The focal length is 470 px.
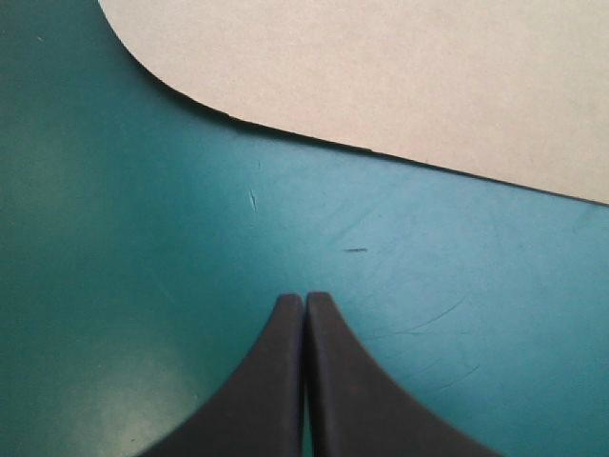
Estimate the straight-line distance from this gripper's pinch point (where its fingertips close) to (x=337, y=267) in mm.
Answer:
80

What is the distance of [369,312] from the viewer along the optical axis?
0.634 feet

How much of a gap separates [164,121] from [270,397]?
0.568 feet

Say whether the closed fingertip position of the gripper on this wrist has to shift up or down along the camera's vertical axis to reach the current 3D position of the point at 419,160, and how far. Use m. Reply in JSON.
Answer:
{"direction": "up", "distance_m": 0.051}

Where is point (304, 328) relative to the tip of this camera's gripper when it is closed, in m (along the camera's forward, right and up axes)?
(-0.022, -0.001, 0.006)

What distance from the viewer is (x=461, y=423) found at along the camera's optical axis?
18.1 centimetres

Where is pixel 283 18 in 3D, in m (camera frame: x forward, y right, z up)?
(0.228, -0.008, 0.090)

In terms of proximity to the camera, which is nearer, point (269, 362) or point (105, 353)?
point (269, 362)

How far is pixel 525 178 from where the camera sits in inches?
7.95

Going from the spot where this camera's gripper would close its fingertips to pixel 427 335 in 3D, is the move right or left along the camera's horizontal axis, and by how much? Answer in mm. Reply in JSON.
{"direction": "right", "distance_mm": 49}

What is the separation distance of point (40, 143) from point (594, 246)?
9.72 inches

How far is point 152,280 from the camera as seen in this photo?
0.664ft

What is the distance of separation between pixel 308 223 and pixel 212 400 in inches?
5.28

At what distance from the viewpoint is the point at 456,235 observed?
0.652 ft

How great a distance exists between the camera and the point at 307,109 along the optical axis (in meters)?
0.22

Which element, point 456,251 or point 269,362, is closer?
point 269,362

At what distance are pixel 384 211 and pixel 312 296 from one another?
0.10m

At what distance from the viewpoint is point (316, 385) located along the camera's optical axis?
3.36 inches

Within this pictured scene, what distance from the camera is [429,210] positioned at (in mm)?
202

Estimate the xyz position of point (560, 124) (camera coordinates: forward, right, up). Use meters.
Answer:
(0.206, 0.113, 0.035)

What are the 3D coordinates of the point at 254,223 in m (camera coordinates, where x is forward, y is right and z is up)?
(0.206, -0.020, -0.008)

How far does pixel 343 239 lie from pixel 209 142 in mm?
76

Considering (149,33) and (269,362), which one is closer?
(269,362)

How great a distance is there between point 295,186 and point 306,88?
0.05 meters

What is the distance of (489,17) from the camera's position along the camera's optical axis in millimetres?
221
